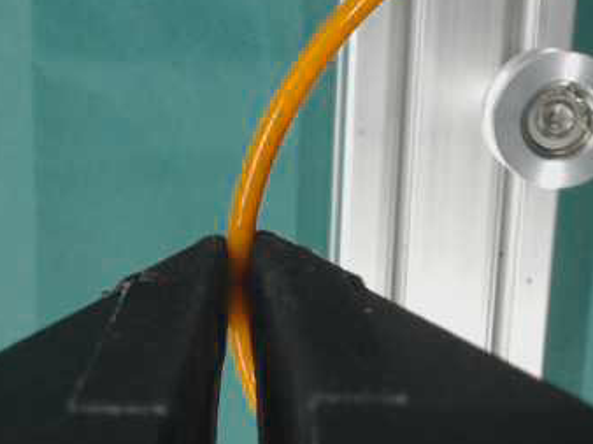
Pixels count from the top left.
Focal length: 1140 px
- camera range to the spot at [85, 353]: 3.8 in.
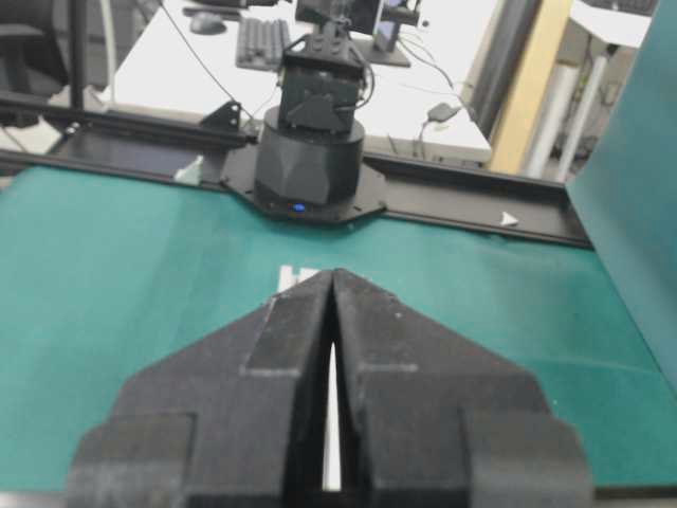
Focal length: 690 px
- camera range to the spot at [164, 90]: 43.8 in.
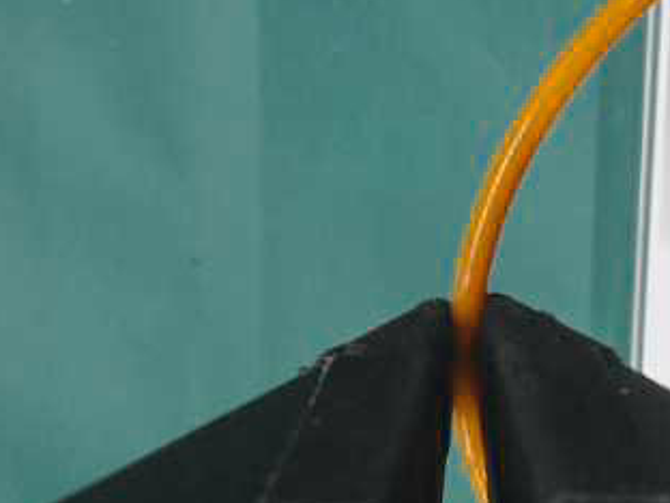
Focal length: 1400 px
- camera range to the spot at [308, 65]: 12.6 in.
